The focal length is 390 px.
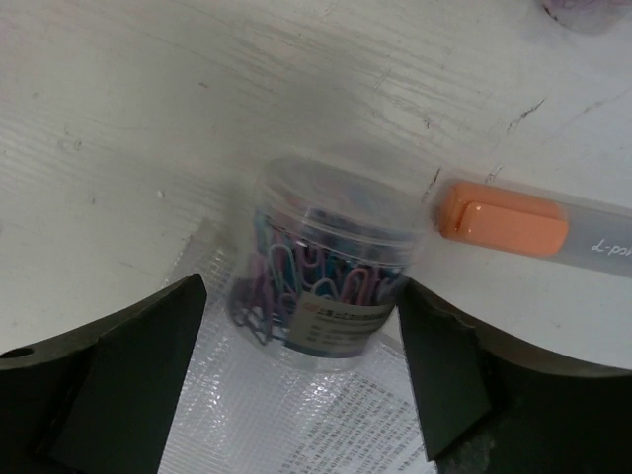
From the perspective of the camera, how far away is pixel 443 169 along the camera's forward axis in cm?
15.4

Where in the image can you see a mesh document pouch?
(297, 416)

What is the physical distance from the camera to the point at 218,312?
0.17 metres

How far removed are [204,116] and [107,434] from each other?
0.11 metres

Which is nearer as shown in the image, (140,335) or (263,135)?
(140,335)

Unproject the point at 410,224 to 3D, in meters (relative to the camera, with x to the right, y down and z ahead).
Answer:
(0.039, -0.008, 0.160)

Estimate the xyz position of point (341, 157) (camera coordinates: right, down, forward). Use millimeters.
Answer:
(10, -34, 153)

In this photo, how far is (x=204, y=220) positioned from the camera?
0.536 ft

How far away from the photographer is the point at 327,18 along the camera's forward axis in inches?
5.32

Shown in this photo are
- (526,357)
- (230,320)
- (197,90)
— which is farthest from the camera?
(230,320)

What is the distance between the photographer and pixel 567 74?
0.14m

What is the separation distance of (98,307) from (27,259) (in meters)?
0.04

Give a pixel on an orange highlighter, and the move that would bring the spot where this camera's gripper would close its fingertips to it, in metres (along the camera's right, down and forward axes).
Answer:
(504, 225), offset (0.078, -0.023, -0.003)

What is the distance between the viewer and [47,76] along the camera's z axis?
0.14 meters

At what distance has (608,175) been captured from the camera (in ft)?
0.50

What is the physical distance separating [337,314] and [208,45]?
0.348ft

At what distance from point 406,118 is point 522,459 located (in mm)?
118

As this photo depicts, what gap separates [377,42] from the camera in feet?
0.45
